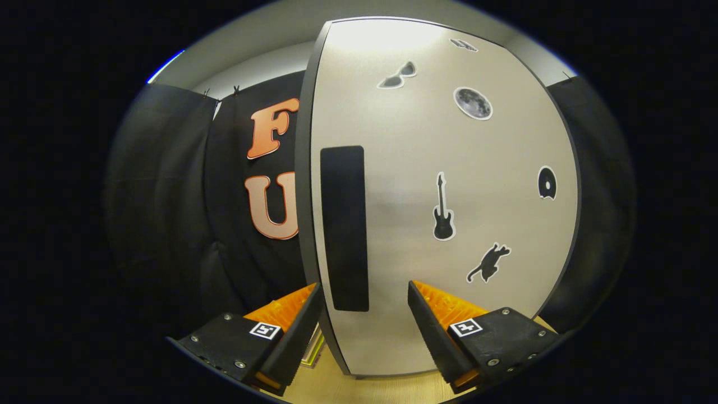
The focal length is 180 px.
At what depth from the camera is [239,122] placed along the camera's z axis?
1.991 ft

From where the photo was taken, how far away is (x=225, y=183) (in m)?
0.664

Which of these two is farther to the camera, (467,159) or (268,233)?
(268,233)

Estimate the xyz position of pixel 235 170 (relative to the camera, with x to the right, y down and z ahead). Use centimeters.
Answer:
(-57.6, -20.0, 65.6)

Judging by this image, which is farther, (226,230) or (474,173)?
(226,230)

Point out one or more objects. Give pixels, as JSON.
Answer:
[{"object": "moon", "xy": [473, 102]}, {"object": "black handle strip", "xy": [344, 227]}, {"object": "cat", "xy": [489, 262]}, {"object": "shoe cabinet door", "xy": [443, 185]}, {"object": "guitar", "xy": [439, 211]}]

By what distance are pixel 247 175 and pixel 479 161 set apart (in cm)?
81.3

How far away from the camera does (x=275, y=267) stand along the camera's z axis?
748mm

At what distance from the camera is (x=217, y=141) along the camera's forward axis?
60.7 centimetres

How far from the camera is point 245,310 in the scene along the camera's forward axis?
0.723m

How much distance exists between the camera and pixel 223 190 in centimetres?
66.8

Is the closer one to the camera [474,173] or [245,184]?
[474,173]

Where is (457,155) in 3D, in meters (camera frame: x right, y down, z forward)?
(0.082, -0.055, 0.143)

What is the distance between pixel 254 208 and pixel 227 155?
324 mm

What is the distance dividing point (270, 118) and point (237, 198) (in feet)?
1.398

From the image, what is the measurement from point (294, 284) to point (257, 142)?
754mm

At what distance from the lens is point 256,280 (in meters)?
0.751

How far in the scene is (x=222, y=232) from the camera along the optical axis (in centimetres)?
69.9
